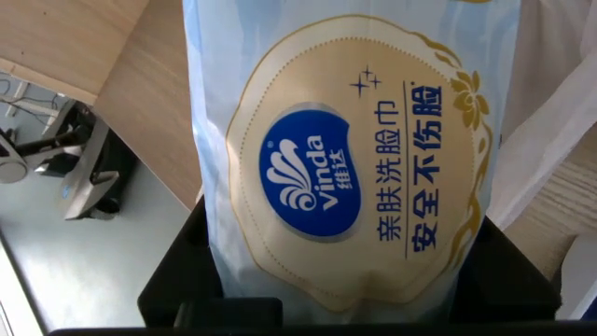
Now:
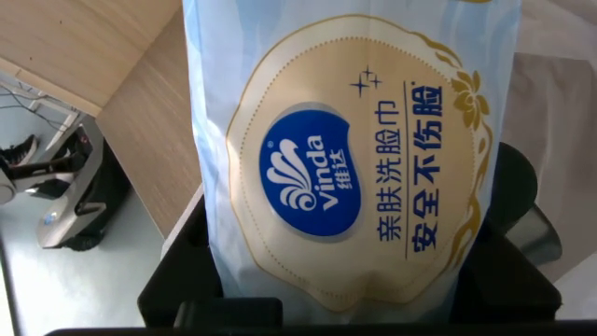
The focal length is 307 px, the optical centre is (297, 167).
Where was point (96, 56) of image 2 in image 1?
[84, 44]
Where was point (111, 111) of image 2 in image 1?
[107, 97]
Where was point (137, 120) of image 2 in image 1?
[135, 102]
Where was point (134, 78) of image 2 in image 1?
[124, 62]
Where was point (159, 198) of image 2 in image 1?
[170, 168]
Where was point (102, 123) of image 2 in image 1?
[100, 110]
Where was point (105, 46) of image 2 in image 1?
[91, 33]
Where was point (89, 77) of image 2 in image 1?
[80, 66]
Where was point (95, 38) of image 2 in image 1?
[81, 26]
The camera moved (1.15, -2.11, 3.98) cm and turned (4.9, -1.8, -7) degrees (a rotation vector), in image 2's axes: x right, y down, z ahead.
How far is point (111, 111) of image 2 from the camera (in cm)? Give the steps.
Same point in image 1: (107, 97)
Lens distortion: small
Corrected for the turn = (107, 97) rotated by (-4.9, 1.8, 7) degrees = (131, 104)
Parallax in x = 131 - 111 = 20 px
Pixels from centre = 131 - 297 = -166 px
Depth = (focal length * move right - pixels from centre * move ahead) / parallax = (307 * 1.15 - (-166) * 3.98) / 20 = (353.05 - (-660.68)) / 20 = 1013.73 / 20 = 50.7 cm
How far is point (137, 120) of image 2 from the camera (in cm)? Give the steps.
Same point in image 1: (135, 102)
Lens distortion: small
Corrected for the turn = (135, 102) rotated by (-4.9, 1.8, 7) degrees = (157, 112)
Parallax in x = 157 - 137 = 20 px
Pixels from centre = 157 - 297 = -140 px
Depth = (focal length * move right - pixels from centre * move ahead) / parallax = (307 * 1.15 - (-140) * 3.98) / 20 = (353.05 - (-557.2)) / 20 = 910.25 / 20 = 45.5 cm
